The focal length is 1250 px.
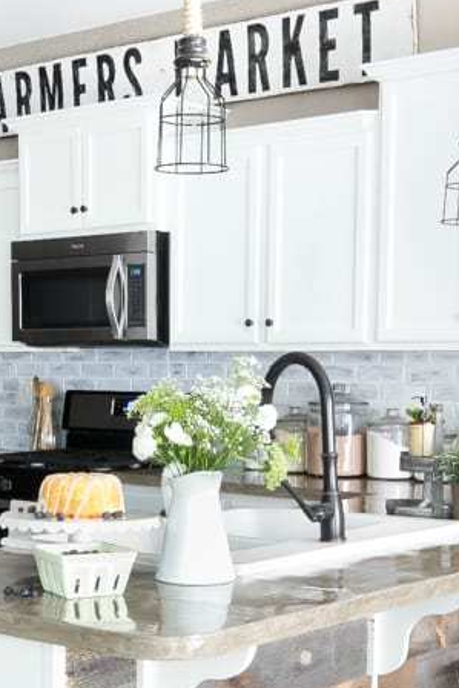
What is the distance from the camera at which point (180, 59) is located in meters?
2.38

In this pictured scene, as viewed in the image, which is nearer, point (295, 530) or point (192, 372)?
point (295, 530)

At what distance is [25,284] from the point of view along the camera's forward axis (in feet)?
17.5

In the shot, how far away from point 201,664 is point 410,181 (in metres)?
2.58

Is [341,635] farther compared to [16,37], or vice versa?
[16,37]

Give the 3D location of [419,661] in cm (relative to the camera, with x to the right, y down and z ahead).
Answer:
(45, 75, 291)

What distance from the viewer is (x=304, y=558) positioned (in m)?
2.48

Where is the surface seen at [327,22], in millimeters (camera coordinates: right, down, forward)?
(366, -1198, 4873)

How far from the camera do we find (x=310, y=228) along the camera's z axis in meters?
4.57

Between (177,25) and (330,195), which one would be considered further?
(177,25)

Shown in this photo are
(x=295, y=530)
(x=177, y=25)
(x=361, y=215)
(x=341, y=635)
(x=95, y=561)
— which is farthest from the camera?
(x=177, y=25)

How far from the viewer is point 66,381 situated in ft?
19.0

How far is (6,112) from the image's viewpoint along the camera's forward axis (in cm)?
594

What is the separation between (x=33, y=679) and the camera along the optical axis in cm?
197

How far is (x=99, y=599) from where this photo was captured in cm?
205

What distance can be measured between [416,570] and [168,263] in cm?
272

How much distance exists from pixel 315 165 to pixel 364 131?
223 millimetres

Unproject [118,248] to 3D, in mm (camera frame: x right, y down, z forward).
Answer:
(-436, -373, 4974)

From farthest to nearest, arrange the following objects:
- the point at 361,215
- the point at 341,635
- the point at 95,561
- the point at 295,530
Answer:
1. the point at 361,215
2. the point at 295,530
3. the point at 341,635
4. the point at 95,561

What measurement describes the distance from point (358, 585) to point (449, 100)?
237cm

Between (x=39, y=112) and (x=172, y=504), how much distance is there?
384 centimetres

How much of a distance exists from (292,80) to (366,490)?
1.70m

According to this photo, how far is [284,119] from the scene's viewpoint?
504 centimetres
